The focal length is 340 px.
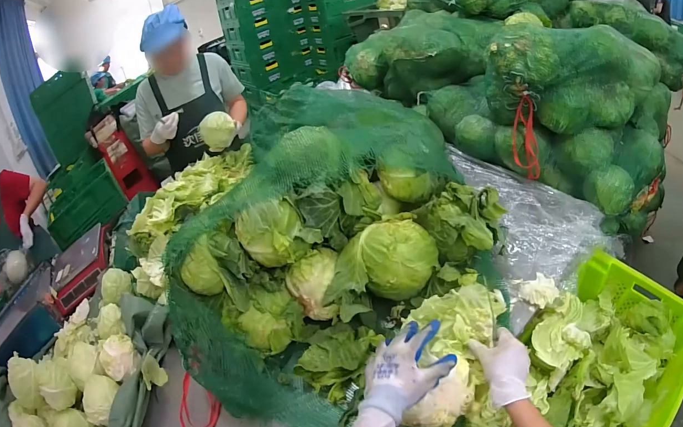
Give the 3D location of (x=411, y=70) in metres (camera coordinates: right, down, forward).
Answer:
(0.229, -0.507, 1.106)

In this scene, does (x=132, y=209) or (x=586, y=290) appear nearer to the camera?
(x=586, y=290)

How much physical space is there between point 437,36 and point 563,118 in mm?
516

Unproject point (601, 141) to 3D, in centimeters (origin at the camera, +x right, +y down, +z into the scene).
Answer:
(68.2, -19.6, 69.8)

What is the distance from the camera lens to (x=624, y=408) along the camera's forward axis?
1.346 feet

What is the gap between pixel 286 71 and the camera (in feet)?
9.865

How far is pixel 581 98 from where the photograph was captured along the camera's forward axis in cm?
65.6

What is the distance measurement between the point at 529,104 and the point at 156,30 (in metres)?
1.336

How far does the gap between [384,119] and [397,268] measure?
585mm

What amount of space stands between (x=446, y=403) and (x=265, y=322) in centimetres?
35.5

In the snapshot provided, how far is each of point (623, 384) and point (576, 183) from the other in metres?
0.569

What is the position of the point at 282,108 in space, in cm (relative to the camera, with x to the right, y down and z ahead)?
(-26.3, -43.3, 138.0)

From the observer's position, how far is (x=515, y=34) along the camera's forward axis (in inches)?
25.25

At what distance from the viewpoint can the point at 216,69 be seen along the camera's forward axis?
129.0 centimetres

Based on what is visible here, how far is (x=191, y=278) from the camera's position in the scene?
0.589 metres

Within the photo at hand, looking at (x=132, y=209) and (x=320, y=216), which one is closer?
(x=320, y=216)

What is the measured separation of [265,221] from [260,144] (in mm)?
682

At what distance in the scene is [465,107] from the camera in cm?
94.6

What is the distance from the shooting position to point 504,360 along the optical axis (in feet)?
1.357

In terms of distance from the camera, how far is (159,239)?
845mm

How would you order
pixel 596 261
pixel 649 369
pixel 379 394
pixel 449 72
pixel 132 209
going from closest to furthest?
pixel 379 394
pixel 649 369
pixel 596 261
pixel 449 72
pixel 132 209

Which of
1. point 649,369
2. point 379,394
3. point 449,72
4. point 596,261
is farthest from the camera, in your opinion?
point 449,72

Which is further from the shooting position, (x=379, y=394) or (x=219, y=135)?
(x=219, y=135)
